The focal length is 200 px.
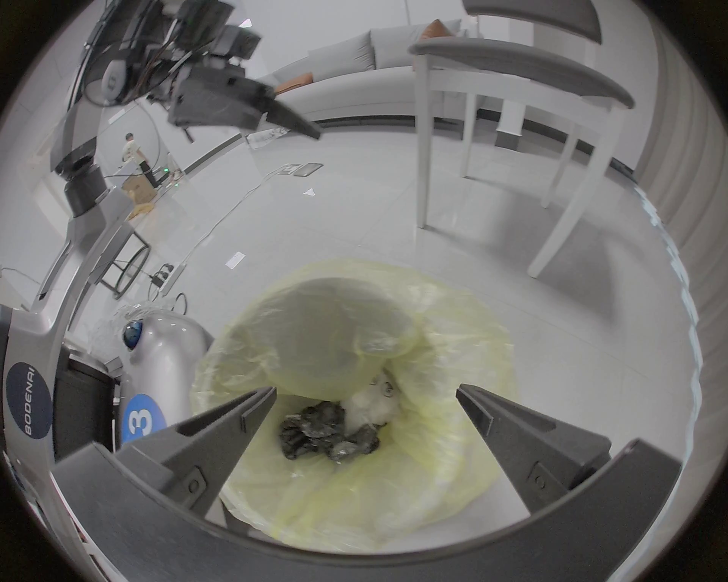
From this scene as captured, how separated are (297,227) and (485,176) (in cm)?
76.8

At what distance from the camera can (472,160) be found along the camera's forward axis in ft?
2.415

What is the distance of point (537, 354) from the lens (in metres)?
0.307

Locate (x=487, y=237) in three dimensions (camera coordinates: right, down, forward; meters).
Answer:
(0.347, -0.151, 0.482)

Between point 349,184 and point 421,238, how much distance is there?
427 millimetres

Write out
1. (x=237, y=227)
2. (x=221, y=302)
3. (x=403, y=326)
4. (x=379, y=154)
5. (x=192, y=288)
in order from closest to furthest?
(x=403, y=326)
(x=221, y=302)
(x=192, y=288)
(x=237, y=227)
(x=379, y=154)

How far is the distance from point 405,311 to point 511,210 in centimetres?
65.3

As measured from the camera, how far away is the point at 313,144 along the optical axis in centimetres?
118.4

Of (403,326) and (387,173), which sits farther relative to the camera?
(387,173)

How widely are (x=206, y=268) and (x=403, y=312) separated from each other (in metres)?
0.816

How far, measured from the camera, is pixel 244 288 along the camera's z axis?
54.2 centimetres

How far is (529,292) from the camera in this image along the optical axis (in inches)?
14.83

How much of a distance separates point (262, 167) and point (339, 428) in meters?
1.526

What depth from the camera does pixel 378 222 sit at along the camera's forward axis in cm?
58.7

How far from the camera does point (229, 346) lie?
0.152m

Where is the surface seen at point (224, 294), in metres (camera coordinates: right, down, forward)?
(-0.442, 0.009, 0.546)

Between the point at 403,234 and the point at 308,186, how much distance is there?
0.546m

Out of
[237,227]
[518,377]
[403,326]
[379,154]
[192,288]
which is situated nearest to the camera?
[403,326]

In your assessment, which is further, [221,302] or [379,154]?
[379,154]

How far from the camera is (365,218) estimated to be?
1.994ft

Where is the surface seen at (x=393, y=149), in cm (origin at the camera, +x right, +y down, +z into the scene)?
(15.8, -75.2, 89.3)

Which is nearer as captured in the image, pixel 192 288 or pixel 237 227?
pixel 192 288

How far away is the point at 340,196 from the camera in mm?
709
